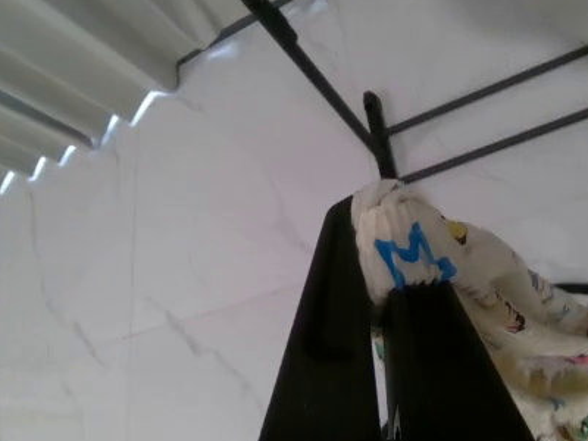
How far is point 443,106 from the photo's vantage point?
1.10m

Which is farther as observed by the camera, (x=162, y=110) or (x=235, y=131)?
(x=162, y=110)

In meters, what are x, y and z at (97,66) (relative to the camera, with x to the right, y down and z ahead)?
(-0.605, -0.475, 1.518)

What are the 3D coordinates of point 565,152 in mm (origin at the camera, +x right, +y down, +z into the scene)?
(548, -138, 932)

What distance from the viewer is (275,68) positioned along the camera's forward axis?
4.737 ft

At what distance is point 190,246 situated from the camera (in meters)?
1.38

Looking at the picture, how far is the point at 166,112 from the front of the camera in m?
1.63

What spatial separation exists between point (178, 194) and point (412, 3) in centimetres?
85.7

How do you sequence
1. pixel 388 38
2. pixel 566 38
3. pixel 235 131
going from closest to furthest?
pixel 566 38 → pixel 388 38 → pixel 235 131

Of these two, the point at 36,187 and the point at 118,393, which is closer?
the point at 118,393

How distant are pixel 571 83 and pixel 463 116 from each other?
22.7 centimetres

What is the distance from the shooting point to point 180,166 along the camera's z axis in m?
1.51

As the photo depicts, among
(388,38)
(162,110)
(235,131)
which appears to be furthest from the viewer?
(162,110)

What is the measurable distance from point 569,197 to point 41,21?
1398 millimetres

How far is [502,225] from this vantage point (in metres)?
0.95

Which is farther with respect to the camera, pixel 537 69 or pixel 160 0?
pixel 160 0

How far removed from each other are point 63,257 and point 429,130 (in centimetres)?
125.2

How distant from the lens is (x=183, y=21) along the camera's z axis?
1540mm

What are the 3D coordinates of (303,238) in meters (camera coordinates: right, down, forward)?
(0.025, 0.046, 1.192)

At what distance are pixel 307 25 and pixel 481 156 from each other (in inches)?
27.94

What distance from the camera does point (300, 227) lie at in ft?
3.96

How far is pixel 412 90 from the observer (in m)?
1.17

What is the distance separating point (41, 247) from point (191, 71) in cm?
80.3
